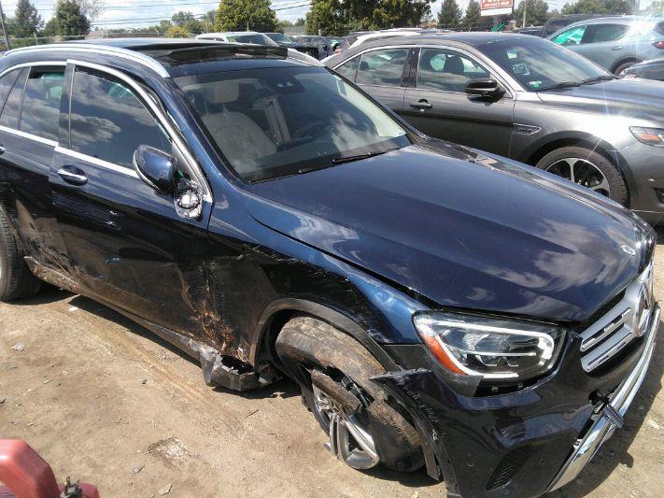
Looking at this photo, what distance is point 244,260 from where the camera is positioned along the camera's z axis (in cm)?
275

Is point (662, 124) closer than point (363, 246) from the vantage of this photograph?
No

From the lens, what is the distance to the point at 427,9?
127 ft

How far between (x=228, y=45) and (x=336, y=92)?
28.6 inches

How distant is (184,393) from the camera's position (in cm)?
341

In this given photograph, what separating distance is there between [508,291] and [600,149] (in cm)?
330

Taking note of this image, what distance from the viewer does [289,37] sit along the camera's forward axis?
2967 centimetres

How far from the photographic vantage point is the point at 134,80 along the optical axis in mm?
3306

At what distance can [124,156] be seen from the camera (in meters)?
3.30

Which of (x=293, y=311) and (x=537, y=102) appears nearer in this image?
(x=293, y=311)

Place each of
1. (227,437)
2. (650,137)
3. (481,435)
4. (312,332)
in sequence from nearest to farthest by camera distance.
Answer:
1. (481,435)
2. (312,332)
3. (227,437)
4. (650,137)

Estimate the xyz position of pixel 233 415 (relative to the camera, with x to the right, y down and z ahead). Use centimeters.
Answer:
(-51, 87, 318)

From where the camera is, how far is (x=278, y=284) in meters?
2.63

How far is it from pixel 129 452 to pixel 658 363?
287 cm

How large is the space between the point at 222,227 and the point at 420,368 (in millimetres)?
1163

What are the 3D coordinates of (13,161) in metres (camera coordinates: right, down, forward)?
(-2.09, -0.58, 4.01)

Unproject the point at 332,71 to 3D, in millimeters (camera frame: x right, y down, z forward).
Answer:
(6, -1212, 4156)

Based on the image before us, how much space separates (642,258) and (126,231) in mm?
2542

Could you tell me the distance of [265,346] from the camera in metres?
2.87

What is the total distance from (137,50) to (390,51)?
141 inches

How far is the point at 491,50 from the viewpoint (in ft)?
19.1

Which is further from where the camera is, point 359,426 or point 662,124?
point 662,124

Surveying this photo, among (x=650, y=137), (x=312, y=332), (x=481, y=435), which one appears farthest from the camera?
(x=650, y=137)
